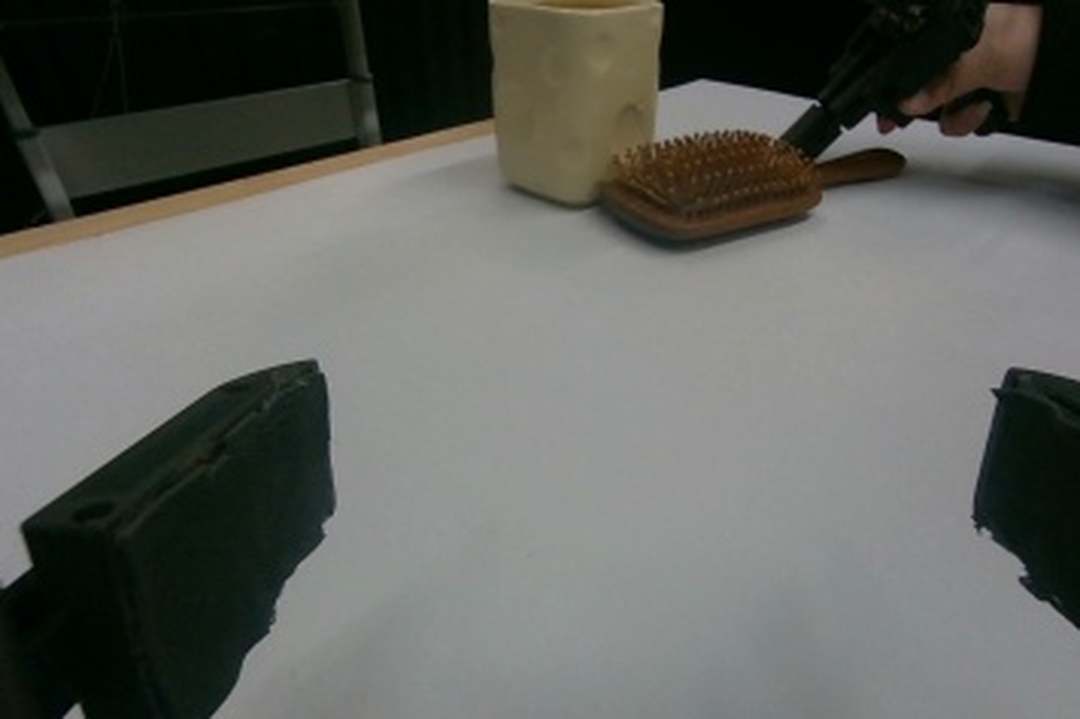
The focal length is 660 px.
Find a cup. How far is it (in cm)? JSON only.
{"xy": [574, 47], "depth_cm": 35.0}
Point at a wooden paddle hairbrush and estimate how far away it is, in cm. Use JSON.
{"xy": [705, 186], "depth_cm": 36.6}
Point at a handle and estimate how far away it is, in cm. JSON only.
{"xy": [872, 165], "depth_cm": 45.5}
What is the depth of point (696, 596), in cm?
17.7
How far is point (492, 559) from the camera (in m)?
0.186
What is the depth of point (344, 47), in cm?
169.6
